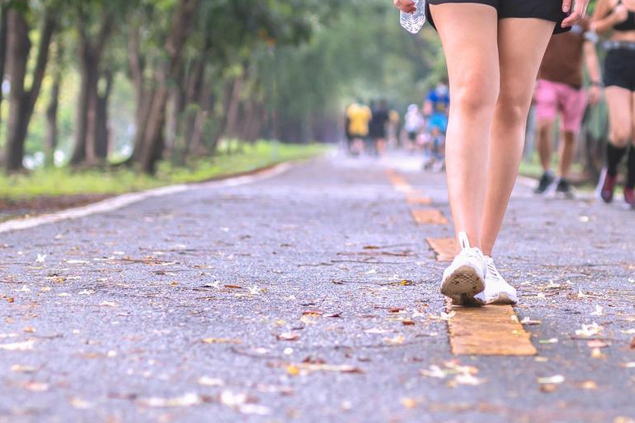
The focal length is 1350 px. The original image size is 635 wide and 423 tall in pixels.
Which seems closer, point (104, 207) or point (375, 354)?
point (375, 354)

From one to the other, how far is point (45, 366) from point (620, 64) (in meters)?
8.13

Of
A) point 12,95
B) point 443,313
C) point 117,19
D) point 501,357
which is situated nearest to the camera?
point 501,357

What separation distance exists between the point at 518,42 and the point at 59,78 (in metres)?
27.2

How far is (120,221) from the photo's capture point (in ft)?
29.8

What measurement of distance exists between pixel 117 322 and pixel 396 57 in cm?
6049

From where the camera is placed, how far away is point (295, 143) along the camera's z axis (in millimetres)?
68346

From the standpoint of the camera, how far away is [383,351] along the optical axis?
3.84 metres

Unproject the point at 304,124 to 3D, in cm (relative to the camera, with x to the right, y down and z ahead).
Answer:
(-69, -446, 6943)

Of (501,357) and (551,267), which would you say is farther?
(551,267)

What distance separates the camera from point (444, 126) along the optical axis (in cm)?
2745

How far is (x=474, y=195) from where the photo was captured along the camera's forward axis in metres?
4.95

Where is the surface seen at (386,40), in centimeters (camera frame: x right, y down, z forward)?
(315, -781, 6188)

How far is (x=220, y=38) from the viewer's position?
25247mm

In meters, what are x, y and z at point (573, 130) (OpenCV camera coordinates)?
(2.43, -0.77, 12.80)

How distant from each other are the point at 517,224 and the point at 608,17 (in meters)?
2.43

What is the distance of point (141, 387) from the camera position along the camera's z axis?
330cm

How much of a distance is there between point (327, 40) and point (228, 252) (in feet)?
134

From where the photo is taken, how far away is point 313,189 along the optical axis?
49.3 ft

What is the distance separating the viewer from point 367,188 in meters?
15.8

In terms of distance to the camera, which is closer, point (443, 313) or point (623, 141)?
point (443, 313)

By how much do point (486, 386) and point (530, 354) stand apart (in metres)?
0.50

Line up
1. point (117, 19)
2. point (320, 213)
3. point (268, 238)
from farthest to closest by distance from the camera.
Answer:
point (117, 19) → point (320, 213) → point (268, 238)
